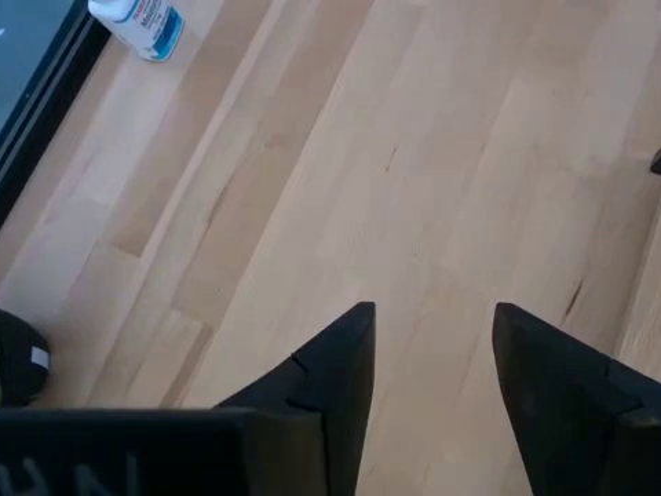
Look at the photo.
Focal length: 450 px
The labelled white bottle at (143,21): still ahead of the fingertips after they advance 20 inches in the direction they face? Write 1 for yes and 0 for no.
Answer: 0
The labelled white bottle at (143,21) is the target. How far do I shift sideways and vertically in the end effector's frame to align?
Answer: left by 22.7 centimeters / up by 11.3 centimeters
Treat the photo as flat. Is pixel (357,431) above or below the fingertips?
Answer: below
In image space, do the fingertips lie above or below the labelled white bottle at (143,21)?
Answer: below
